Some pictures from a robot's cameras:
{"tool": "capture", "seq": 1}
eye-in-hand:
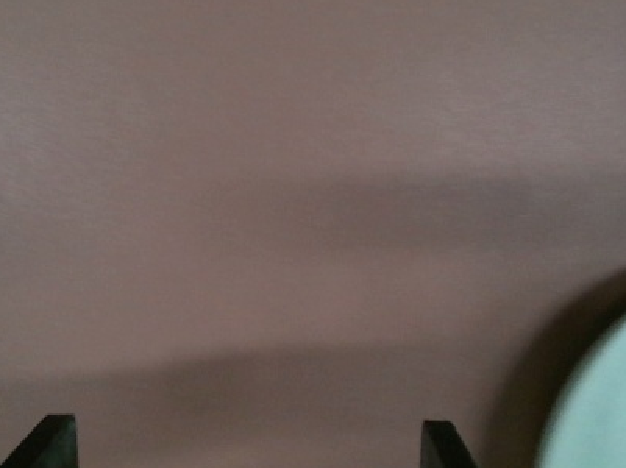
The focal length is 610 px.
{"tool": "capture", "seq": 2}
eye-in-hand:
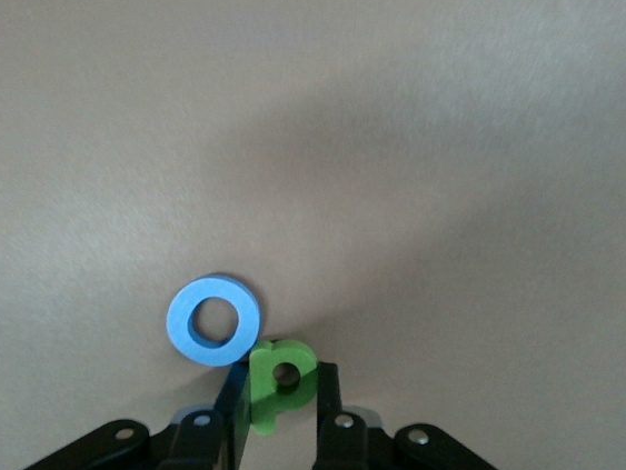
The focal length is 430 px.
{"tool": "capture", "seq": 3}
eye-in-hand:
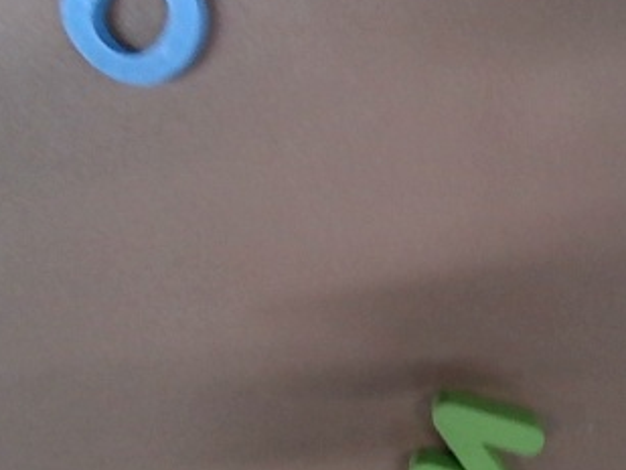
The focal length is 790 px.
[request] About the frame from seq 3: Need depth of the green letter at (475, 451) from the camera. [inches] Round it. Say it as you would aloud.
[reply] Eight inches
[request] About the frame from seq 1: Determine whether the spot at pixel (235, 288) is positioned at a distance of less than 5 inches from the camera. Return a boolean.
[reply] False
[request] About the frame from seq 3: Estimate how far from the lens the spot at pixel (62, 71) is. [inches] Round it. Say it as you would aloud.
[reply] Eight inches
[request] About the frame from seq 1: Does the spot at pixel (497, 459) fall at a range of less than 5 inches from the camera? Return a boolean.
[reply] False
